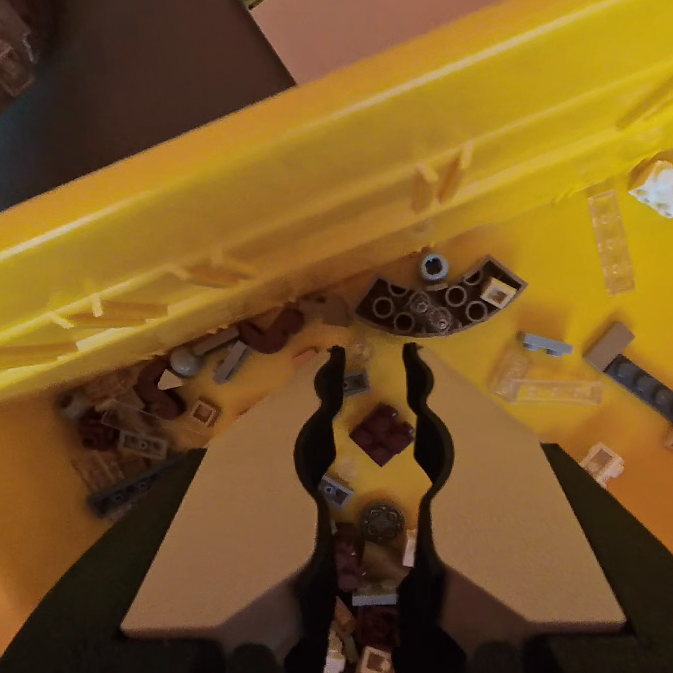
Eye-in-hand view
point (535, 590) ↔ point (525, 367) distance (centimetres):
10.2
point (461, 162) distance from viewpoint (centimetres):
8.4
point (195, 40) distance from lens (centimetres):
16.3
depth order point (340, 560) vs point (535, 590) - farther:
point (340, 560)
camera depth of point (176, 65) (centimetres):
16.4
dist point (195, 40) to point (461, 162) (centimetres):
11.6
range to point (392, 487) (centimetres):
16.3
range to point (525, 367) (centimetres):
15.4
